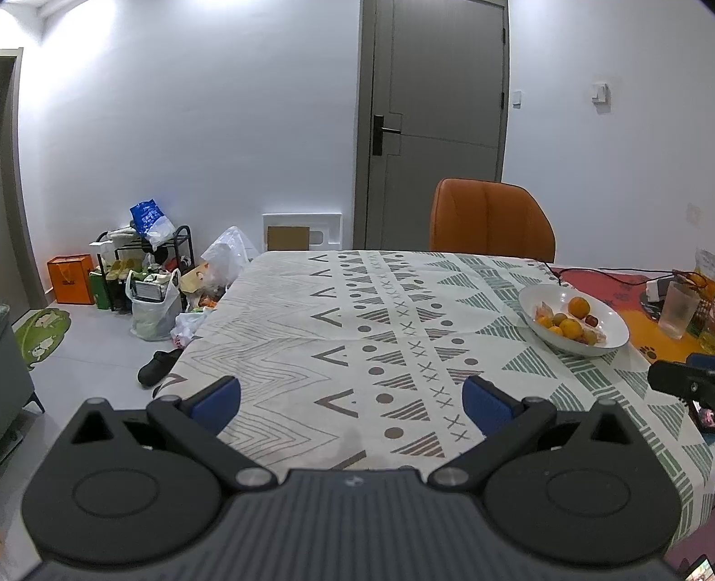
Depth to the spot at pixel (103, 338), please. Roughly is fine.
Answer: 1.6 m
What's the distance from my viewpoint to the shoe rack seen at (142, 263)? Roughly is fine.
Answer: 1.8 m
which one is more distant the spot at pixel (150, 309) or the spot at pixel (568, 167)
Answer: the spot at pixel (150, 309)
